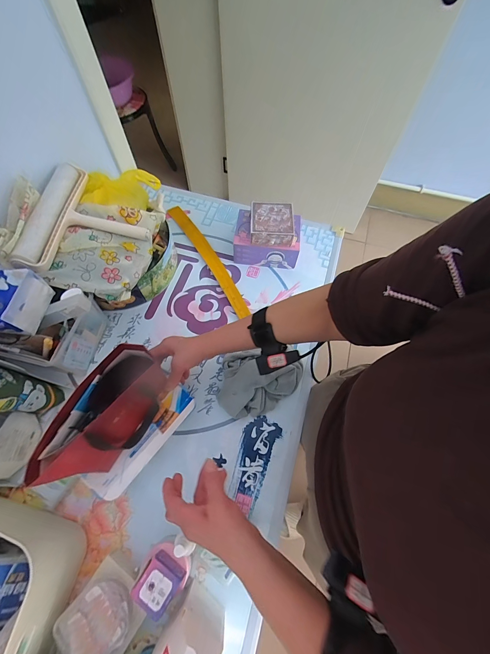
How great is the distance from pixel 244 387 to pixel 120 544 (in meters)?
0.305

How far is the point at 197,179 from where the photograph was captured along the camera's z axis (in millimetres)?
1567

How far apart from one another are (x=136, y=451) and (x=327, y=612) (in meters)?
0.300

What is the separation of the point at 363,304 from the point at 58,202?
572 mm

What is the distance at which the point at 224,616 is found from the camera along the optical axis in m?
0.398

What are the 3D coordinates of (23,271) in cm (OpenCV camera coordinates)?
(-34.1, -8.5, 43.2)

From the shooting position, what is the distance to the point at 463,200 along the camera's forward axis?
1.299 meters

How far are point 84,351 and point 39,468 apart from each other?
0.255 metres

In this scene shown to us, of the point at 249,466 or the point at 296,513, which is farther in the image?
the point at 296,513

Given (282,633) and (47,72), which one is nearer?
(282,633)

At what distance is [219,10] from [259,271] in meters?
0.855

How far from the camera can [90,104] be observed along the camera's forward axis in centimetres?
60.3

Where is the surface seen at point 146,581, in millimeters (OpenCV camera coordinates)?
(-123, 317, 350)

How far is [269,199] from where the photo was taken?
1673 millimetres

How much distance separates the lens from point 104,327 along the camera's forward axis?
1.914ft

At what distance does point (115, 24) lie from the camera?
1167mm

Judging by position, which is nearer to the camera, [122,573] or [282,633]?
[282,633]

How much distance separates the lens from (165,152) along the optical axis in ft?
5.003

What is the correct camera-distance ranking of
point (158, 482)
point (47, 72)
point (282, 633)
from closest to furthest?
point (282, 633) < point (158, 482) < point (47, 72)

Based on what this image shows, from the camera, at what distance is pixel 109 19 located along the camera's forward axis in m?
1.171

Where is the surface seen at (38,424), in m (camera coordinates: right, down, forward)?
(-0.362, 0.170, 0.492)

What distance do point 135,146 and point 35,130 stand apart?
938 millimetres

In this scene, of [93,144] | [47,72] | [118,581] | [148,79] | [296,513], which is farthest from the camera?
[148,79]
